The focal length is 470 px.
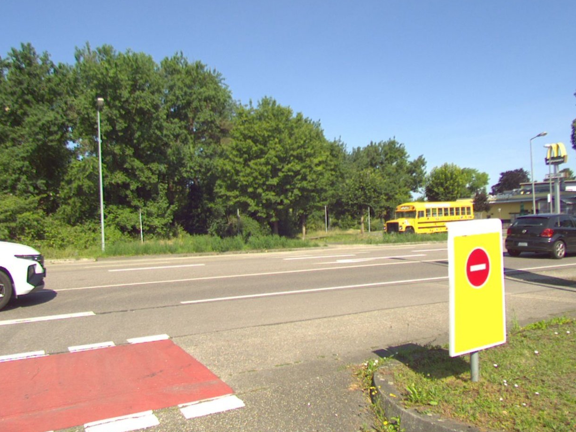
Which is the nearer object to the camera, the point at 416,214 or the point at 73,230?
the point at 73,230

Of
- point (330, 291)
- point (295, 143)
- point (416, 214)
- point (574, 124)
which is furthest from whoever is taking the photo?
point (574, 124)

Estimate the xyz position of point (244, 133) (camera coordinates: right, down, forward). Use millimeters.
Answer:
(-2855, -5182, 30058)

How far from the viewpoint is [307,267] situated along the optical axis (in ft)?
41.8

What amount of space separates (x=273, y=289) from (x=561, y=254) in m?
11.7

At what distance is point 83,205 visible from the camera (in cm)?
3147

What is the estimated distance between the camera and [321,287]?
8893 mm

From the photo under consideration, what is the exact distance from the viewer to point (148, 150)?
34.5 m

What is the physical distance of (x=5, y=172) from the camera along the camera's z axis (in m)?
26.8

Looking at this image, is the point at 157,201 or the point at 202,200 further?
the point at 202,200

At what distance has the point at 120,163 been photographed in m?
32.9

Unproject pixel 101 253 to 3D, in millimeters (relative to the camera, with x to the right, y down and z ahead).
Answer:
(-8940, 1743, 21756)

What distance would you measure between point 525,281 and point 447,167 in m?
35.5

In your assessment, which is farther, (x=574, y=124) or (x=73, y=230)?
(x=574, y=124)

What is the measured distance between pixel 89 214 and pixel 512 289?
30.0m

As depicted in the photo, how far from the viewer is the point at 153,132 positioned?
32.0 meters

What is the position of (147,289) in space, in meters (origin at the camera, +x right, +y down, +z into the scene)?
(-2.64, 1.34, 8.61)

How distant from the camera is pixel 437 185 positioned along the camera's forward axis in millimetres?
43414

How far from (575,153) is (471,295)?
2563 inches

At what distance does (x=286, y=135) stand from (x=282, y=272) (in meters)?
17.8

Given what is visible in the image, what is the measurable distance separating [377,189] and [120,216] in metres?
25.4

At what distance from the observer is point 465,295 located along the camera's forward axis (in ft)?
26.3

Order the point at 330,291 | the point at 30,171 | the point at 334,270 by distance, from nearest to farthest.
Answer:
the point at 330,291
the point at 334,270
the point at 30,171
